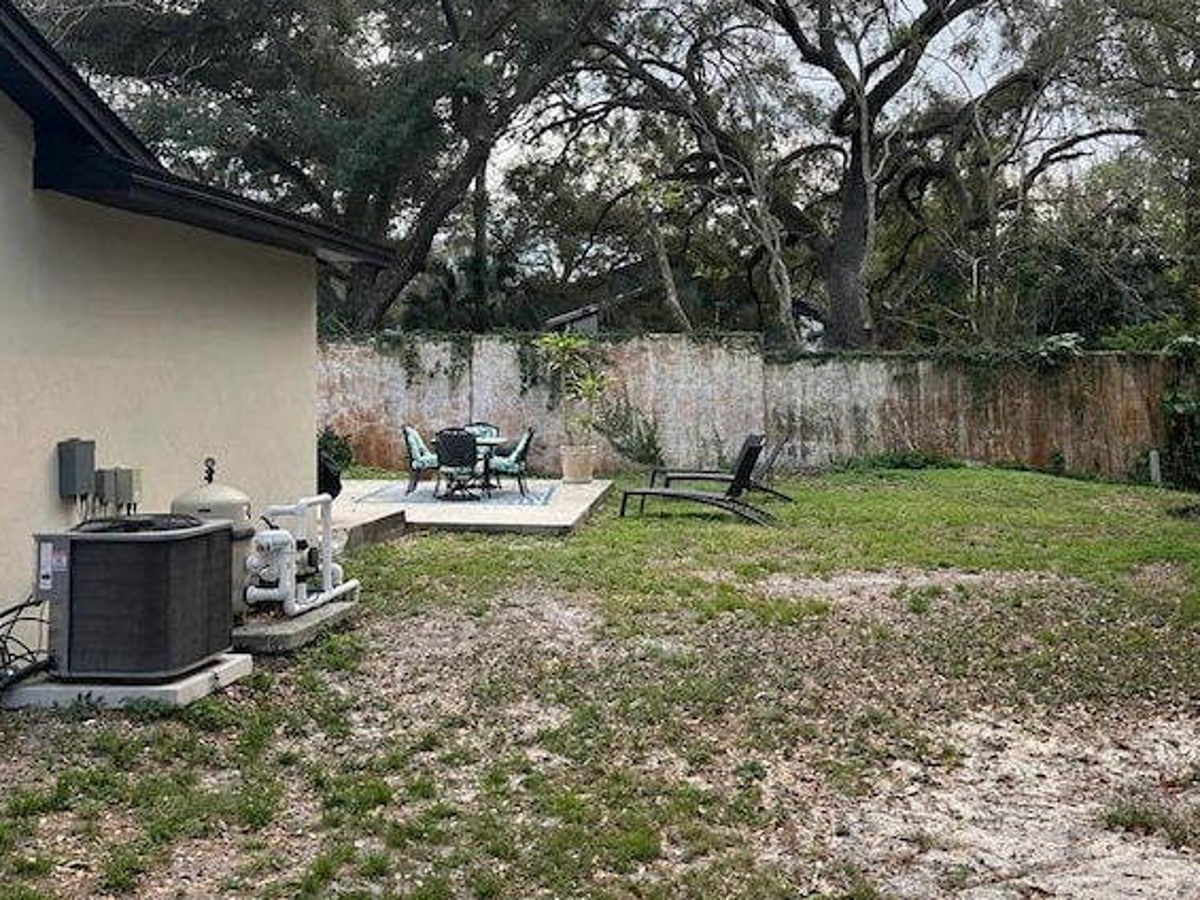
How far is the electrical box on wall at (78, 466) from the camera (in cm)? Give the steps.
Edge pixels: (74, 437), (74, 502)
True size ≈ 32.6 cm
Size in the image = 502 - 437 = 65 px
Focal length ≈ 1130 px
Distance from the camera = focal length * true size / size in the image = 1130 * 32.6 / 65 = 566.7 cm
